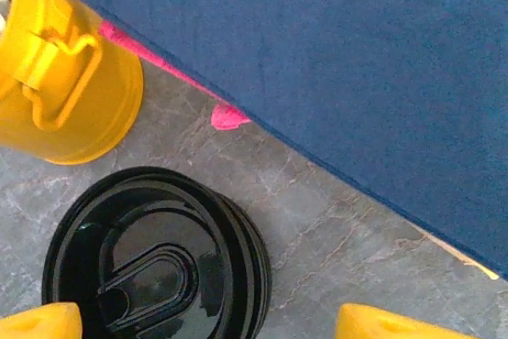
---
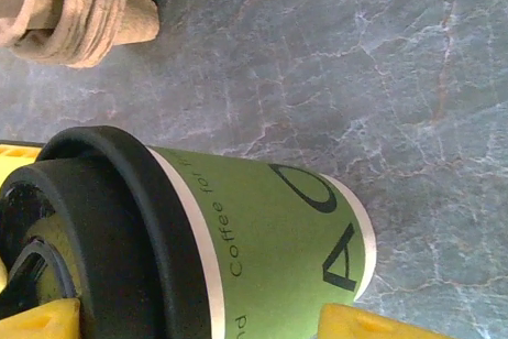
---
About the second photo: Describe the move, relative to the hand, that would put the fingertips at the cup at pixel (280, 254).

0.019 m right; 0.000 m up; 0.024 m forward.

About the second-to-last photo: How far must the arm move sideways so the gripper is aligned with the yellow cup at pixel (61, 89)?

0.064 m left.

